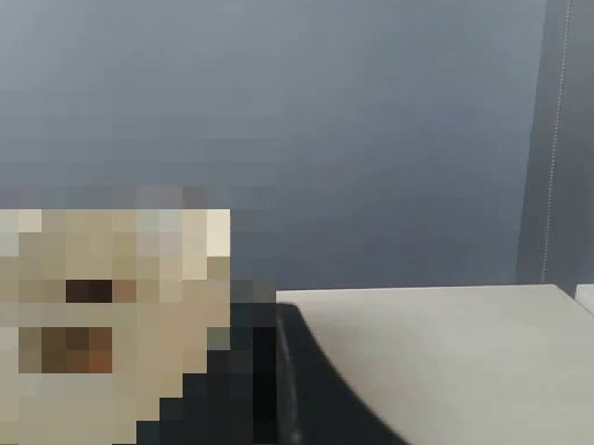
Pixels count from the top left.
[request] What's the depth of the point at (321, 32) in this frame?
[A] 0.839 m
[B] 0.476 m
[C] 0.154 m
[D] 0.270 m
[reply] A
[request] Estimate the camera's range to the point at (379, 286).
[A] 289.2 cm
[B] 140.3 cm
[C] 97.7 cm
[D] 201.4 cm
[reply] C
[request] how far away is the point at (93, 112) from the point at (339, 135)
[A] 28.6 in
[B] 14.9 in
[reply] B
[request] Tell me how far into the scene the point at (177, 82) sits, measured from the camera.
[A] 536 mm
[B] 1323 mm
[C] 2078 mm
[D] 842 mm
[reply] D
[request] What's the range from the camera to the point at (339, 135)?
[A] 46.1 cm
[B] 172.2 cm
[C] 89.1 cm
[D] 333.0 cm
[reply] C
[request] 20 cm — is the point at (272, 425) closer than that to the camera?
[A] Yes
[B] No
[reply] A
